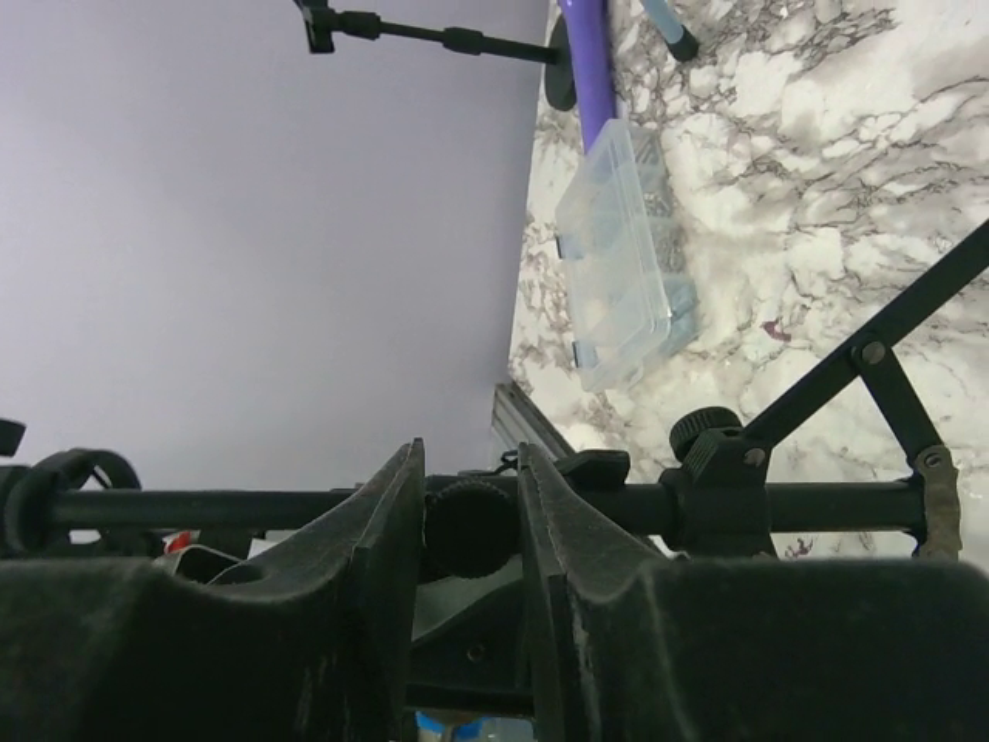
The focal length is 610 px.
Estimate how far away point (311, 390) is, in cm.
87.0
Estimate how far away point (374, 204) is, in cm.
81.3
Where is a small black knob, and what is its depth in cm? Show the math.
Position in the image: (708, 418)
Edge pixels: (671, 446), (732, 409)
Apparent span = sqrt((732 - 671)**2 + (446 - 409)**2) = 71 px
Real span ~ 2.1 cm
Distance = focal length * real span / apparent span = 610 * 2.1 / 71 = 18.0 cm
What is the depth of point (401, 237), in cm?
83.6
